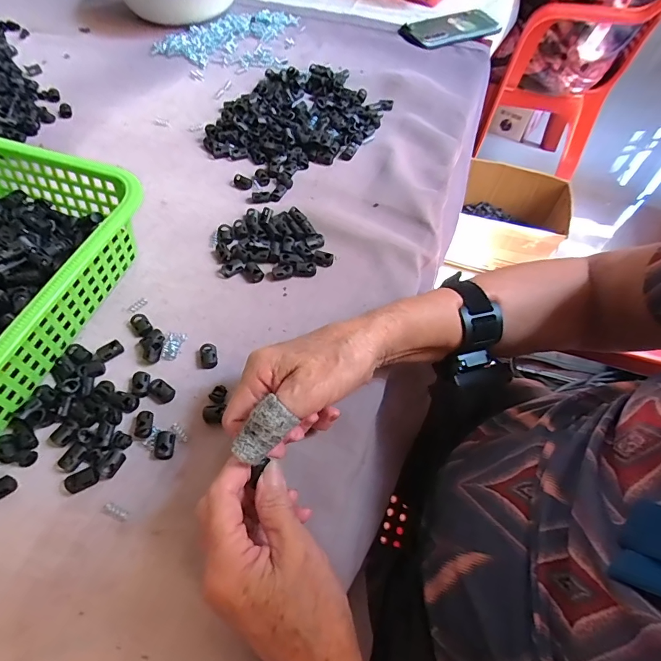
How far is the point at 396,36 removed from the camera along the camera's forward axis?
2.331 ft

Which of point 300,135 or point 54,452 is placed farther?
point 300,135

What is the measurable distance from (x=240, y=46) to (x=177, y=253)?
454 millimetres

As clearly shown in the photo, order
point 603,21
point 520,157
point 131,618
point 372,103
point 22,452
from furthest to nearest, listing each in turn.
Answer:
point 520,157 → point 603,21 → point 372,103 → point 22,452 → point 131,618

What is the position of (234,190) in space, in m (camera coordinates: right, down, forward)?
(-0.111, -0.160, 0.466)

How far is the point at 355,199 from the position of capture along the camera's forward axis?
462mm

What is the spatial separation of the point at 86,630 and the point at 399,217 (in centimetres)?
43.3

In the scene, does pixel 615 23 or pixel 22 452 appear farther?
pixel 615 23

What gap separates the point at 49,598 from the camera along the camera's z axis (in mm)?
250

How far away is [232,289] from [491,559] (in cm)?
30.5

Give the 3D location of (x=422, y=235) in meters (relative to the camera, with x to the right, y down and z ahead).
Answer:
(0.098, -0.101, 0.434)

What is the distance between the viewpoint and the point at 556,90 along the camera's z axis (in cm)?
111.8

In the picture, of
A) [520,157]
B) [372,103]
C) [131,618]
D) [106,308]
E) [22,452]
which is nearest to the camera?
[131,618]

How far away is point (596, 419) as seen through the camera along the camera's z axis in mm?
284

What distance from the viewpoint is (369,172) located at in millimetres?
488

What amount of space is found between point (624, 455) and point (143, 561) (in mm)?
311

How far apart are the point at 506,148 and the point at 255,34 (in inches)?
57.02

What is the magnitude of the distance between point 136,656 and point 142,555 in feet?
0.180

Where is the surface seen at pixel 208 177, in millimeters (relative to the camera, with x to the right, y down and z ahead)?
(-145, -180, 479)

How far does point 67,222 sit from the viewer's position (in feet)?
1.287

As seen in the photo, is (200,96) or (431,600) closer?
(431,600)

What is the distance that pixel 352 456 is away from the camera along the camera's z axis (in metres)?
0.306

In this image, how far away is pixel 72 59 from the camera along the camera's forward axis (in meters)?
0.634
